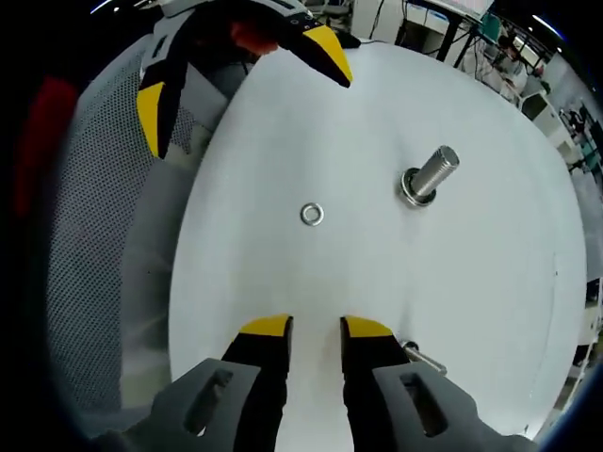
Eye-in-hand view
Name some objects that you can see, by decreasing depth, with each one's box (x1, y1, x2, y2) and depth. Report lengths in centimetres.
- silver metal ring: [300, 202, 324, 226], 16.3 cm
- large metal bolt: [400, 146, 460, 207], 14.0 cm
- large metal bolt: [399, 340, 448, 376], 12.3 cm

